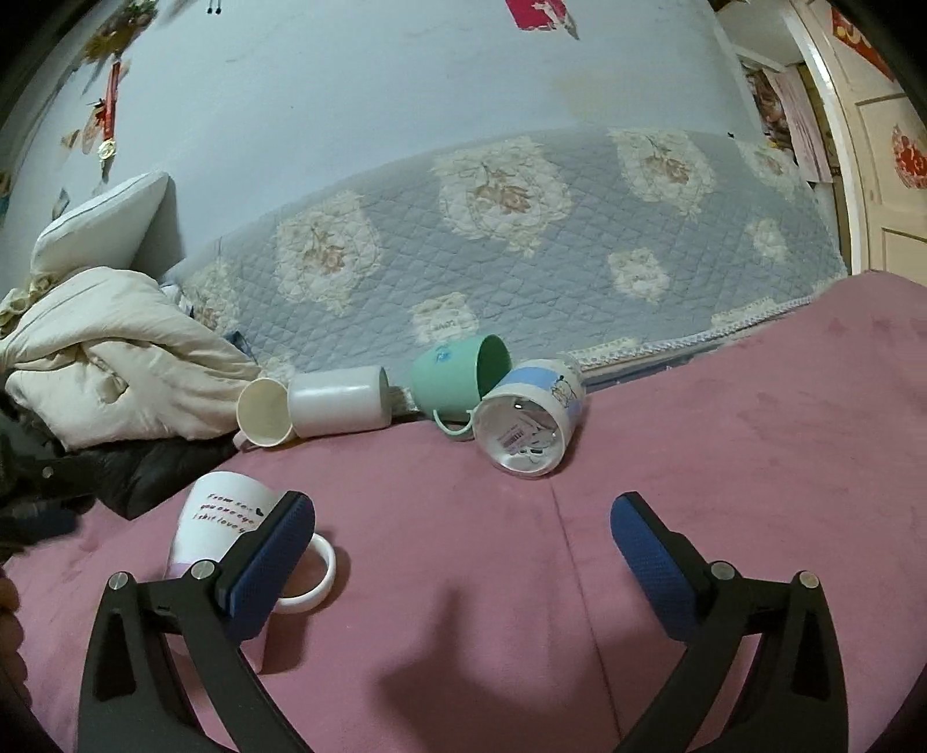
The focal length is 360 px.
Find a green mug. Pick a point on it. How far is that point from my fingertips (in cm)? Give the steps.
Where the fingertips would meet: at (466, 489), depth ~ 12.9 cm
Green mug: at (452, 377), depth ~ 34.5 cm
Ahead = object depth - fingertip depth = 34.5 - 12.9 = 21.6 cm
Right of the fingertips ~ -1.2 cm
Down from the fingertips ~ -4.9 cm
Total distance = sqrt(ahead**2 + right**2 + down**2) = sqrt(21.6**2 + (-1.2)**2 + (-4.9)**2) = 22.2 cm
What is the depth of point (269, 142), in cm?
50.5
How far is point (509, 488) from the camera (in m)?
0.272
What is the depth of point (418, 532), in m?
0.236
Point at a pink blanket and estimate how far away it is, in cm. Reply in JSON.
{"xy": [487, 618], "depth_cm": 16.4}
